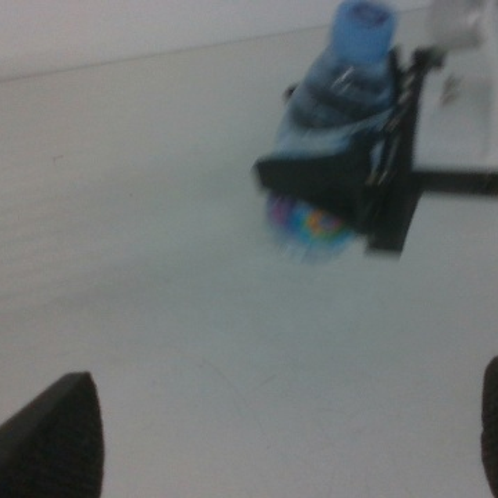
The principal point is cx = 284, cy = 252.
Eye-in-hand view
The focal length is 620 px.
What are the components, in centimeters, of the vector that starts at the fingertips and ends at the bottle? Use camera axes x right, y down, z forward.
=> (2.8, -11.4, 23.8)
